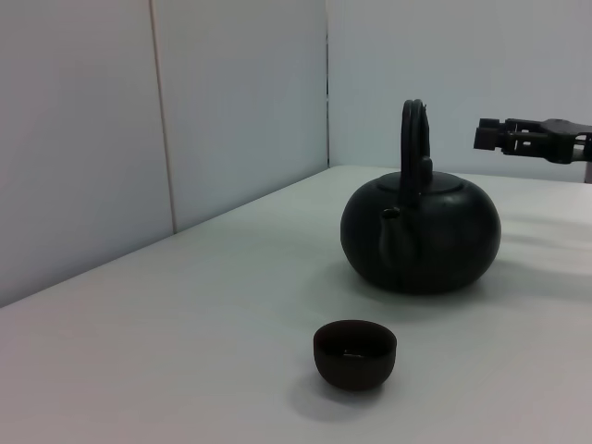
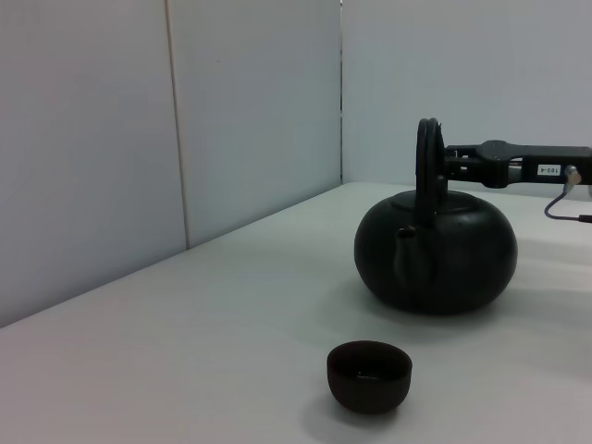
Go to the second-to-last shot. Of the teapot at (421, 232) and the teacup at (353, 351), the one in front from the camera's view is the teacup.
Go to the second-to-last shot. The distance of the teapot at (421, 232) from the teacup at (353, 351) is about 121 millimeters.
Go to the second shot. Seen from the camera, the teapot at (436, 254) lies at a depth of 426 millimeters.
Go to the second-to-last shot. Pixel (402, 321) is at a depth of 427 millimeters.
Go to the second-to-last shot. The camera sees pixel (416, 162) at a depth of 436 millimeters.
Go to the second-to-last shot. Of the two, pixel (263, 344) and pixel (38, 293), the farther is pixel (38, 293).
